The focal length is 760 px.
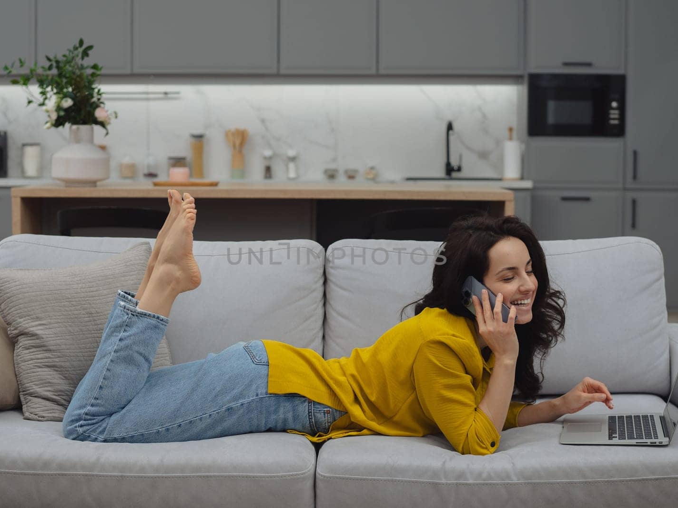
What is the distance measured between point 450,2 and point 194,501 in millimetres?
4006

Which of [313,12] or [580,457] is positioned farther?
[313,12]

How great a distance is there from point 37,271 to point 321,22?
131 inches

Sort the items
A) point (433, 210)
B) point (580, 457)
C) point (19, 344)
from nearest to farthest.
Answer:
point (580, 457) < point (19, 344) < point (433, 210)

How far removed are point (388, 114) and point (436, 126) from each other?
35 cm

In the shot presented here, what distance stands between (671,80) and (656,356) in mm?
3197

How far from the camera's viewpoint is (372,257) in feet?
7.11

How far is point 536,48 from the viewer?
475 cm

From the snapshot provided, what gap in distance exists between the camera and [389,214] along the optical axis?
2.92m

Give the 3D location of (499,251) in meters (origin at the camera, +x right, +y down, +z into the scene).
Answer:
(0.36, -0.01, 1.69)

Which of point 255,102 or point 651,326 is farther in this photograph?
point 255,102

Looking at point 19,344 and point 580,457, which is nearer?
point 580,457

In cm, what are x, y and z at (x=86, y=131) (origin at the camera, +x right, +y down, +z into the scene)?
(-114, -55, 341)

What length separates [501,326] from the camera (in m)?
1.61

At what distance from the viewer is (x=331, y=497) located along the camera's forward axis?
159 cm

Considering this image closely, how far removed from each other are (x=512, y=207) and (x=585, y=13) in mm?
2225

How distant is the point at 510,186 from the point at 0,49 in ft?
11.1

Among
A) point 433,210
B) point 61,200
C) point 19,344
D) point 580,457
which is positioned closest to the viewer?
point 580,457

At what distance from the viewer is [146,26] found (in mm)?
4904

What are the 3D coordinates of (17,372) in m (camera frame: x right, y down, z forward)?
(-0.80, 0.29, 1.88)

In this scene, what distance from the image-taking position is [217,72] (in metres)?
4.95

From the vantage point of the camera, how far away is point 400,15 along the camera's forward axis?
15.9 ft

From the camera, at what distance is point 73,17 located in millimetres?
4921
